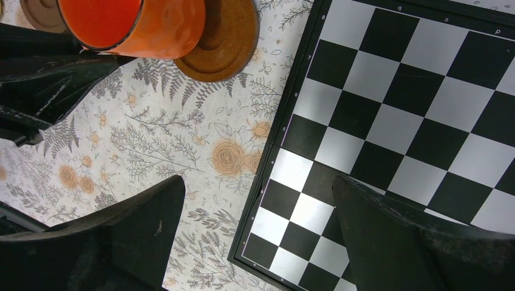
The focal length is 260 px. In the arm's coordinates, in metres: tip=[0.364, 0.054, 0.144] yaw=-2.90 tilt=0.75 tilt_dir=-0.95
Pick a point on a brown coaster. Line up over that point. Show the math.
Brown coaster: pixel (217, 60)
Going straight down, the gripper lands at: (300, 145)
Gap right in the picture ≈ -0.093 m
Gap up in the picture ≈ 0.087 m
Picture right, in the arm's axes = (cos(yaw), sin(yaw)) = (cos(-2.90), sin(-2.90)) = (-0.971, -0.239)
Picture up, in the arm's axes = (-sin(yaw), cos(yaw)) = (0.239, -0.971)
Move = gap right · picture right + gap up · picture up = -0.093 · (-0.971, -0.239) + 0.087 · (0.239, -0.971) = (0.111, -0.062) m
New position = tip + move = (0.364, 0.054) + (0.111, -0.062) = (0.475, -0.008) m
Length of the move = √(0.111² + (-0.062)²) = 0.127 m
Lined up to begin with (within 0.02 m)? 0.127 ≥ 0.02, so no
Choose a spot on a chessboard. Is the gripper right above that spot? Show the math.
Chessboard: pixel (396, 116)
Going straight down, the gripper lands at: (300, 145)
Gap right in the picture ≈ 0.084 m
Gap up in the picture ≈ 0.030 m
Picture right, in the arm's axes = (cos(yaw), sin(yaw)) = (cos(-2.90), sin(-2.90)) = (-0.971, -0.239)
Picture up, in the arm's axes = (-sin(yaw), cos(yaw)) = (0.239, -0.971)
Move = gap right · picture right + gap up · picture up = 0.084 · (-0.971, -0.239) + 0.030 · (0.239, -0.971) = (-0.074, -0.049) m
New position = tip + move = (0.364, 0.054) + (-0.074, -0.049) = (0.290, 0.005) m
Length of the move = √((-0.074)² + (-0.049)²) = 0.089 m
Lined up (within 0.02 m)? 0.089 ≥ 0.02, so no
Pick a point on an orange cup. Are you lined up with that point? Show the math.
Orange cup: pixel (147, 28)
Going straight down, the gripper lands at: (300, 145)
Gap right in the picture ≈ -0.096 m
Gap up in the picture ≈ 0.097 m
Picture right, in the arm's axes = (cos(yaw), sin(yaw)) = (cos(-2.90), sin(-2.90)) = (-0.971, -0.239)
Picture up, in the arm's axes = (-sin(yaw), cos(yaw)) = (0.239, -0.971)
Move = gap right · picture right + gap up · picture up = -0.096 · (-0.971, -0.239) + 0.097 · (0.239, -0.971) = (0.116, -0.071) m
New position = tip + move = (0.364, 0.054) + (0.116, -0.071) = (0.480, -0.017) m
Length of the move = √(0.116² + (-0.071)²) = 0.136 m
Lined up (within 0.02 m)? 0.136 ≥ 0.02, so no
